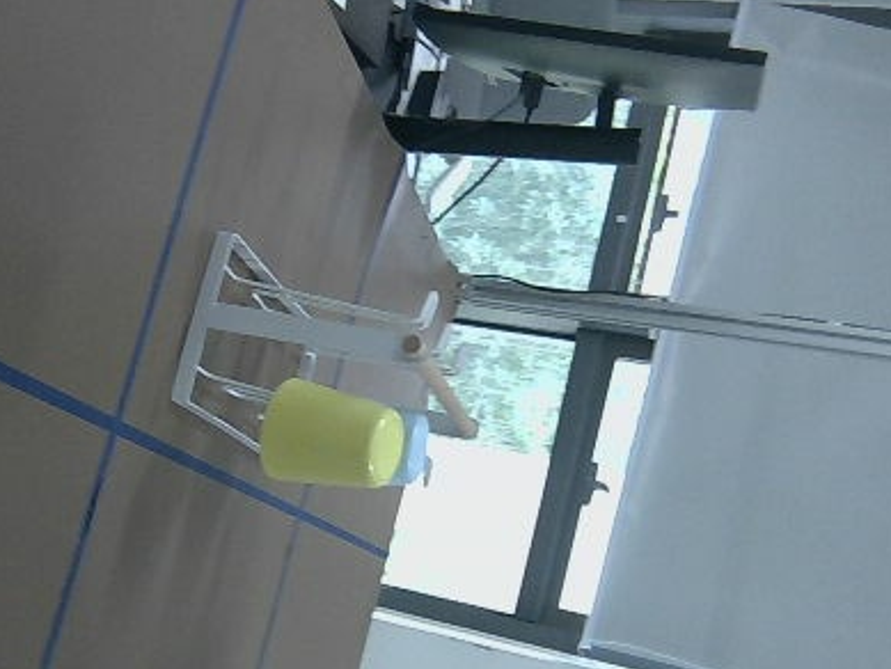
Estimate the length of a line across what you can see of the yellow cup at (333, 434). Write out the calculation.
Real size ≈ 7.5 cm
Endpoints: (319, 484), (345, 392)
Size in the image = √((345 - 319)² + (484 - 392)²) = 96 px
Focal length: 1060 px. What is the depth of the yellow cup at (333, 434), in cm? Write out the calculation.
Depth = focal length · real size / size in the image = 1060 · 7.5 / 96 = 82.8 cm
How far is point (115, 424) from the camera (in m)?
0.789
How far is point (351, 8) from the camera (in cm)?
120.9
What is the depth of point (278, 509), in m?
1.235
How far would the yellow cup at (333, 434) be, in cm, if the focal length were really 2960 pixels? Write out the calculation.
Depth = focal length · real size / size in the image = 2960 · 7.5 / 96 = 231.2 cm
